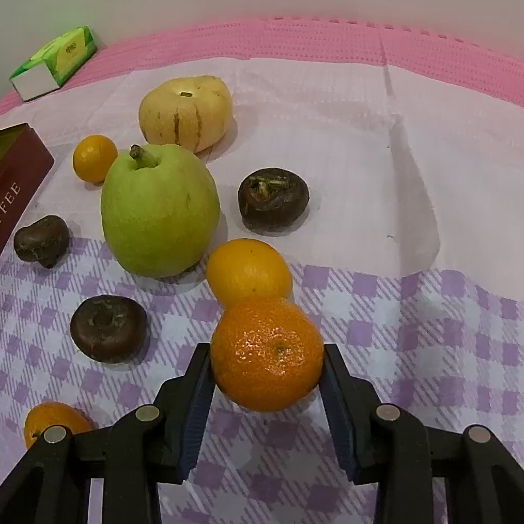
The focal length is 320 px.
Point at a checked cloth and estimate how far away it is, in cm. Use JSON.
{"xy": [499, 334], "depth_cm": 13.2}
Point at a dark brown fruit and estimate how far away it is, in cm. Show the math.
Location: (273, 201)
Endpoints: (238, 204), (309, 193)
Size in the image = sqrt((309 - 238)^2 + (204 - 193)^2) = 72 px
Physical size ≈ 3.9 cm
Depth = focal length * physical size / size in the image = 320 * 3.9 / 72 = 17.3 cm
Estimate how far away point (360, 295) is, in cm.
15.4
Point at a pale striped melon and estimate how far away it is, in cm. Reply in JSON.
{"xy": [185, 112], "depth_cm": 17.5}
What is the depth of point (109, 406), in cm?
13.8
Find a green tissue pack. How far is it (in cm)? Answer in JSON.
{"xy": [56, 61], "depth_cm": 32.1}
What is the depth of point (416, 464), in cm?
5.6
